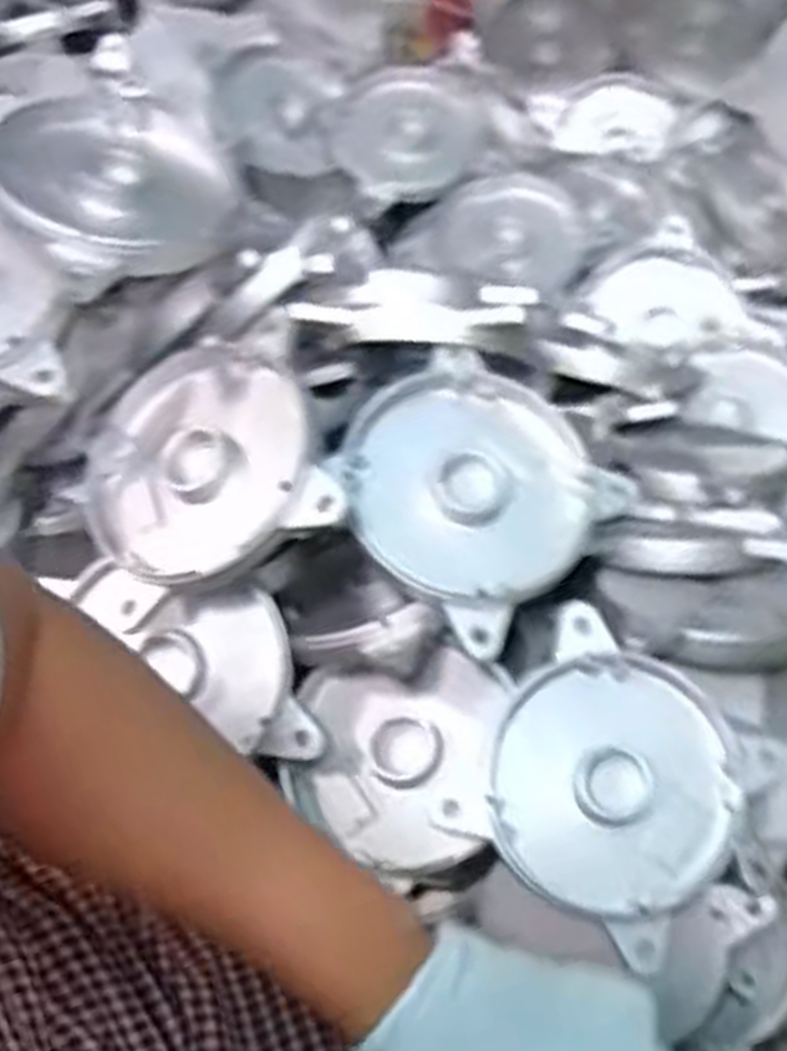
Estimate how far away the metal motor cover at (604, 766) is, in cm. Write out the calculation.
Endpoints: (511, 697), (752, 889)
True size ≈ 16.4 cm
Apparent size = √((752 - 511)² + (889 - 697)²) = 308 px
Focal length ≈ 1170 px
Depth = focal length × true size / apparent size = 1170 × 16.4 / 308 = 62.3 cm
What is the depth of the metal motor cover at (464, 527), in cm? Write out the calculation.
Endpoints: (375, 394), (565, 578)
True size ≈ 14.8 cm
Apparent size = √((565 - 375)² + (578 - 394)²) = 264 px
Depth = focal length × true size / apparent size = 1170 × 14.8 / 264 = 65.6 cm
